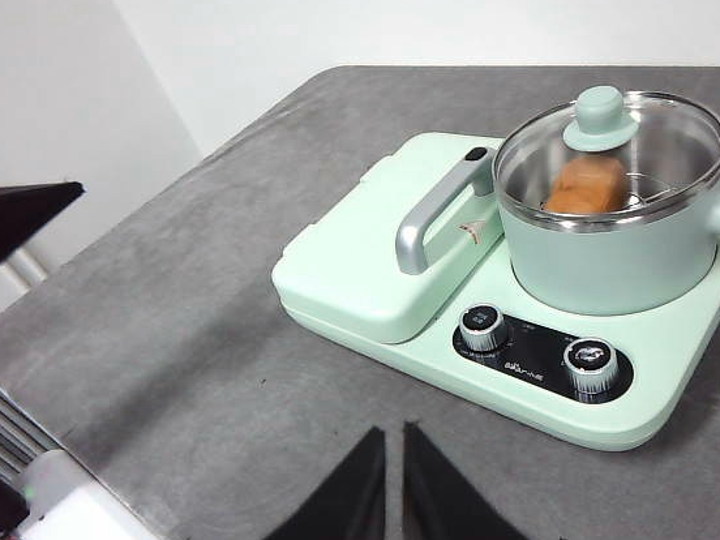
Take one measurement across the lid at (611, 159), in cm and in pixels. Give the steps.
Actual size: about 9.5 cm
Endpoints: (611, 88), (611, 228)
Size in pixels = 228 - 88 = 140 px
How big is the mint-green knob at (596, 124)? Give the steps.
Actual size: about 4.1 cm
Endpoints: (580, 95), (610, 149)
Size in pixels = sqrt((610 - 580)^2 + (149 - 95)^2) = 62 px
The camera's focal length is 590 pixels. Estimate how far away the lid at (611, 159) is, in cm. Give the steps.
Distance = focal length * actual size / size in pixels = 590 * 9.5 / 140 = 40.0 cm
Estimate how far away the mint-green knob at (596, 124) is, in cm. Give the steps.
Distance = focal length * actual size / size in pixels = 590 * 4.1 / 62 = 39.0 cm
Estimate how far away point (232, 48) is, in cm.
127.5
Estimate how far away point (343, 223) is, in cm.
55.8
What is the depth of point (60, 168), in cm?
144.3
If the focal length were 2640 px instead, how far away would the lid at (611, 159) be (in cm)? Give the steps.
Distance = focal length * actual size / size in pixels = 2640 * 9.5 / 140 = 179.1 cm
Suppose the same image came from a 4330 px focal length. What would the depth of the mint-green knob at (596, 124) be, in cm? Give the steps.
Distance = focal length * actual size / size in pixels = 4330 * 4.1 / 62 = 286.3 cm
